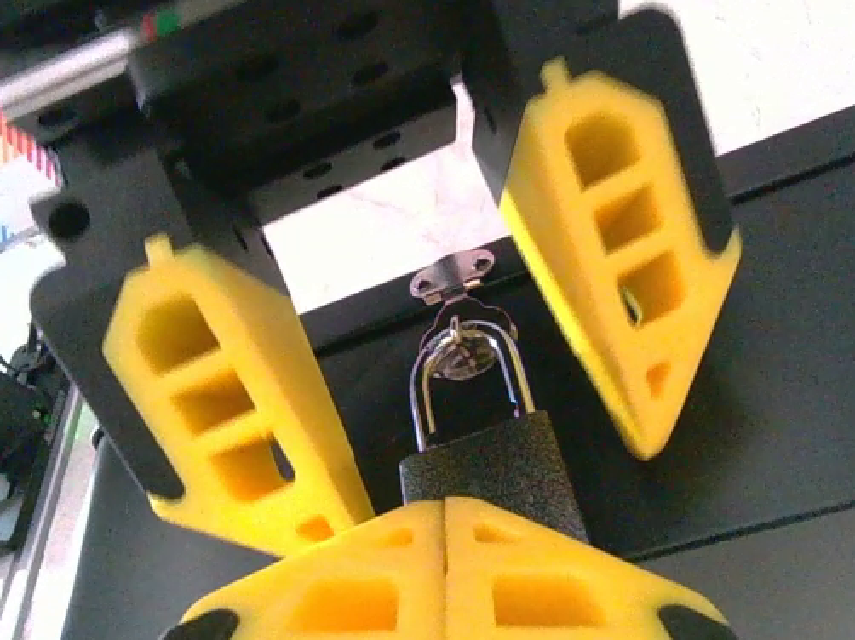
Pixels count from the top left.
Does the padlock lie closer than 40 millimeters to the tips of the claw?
Yes.
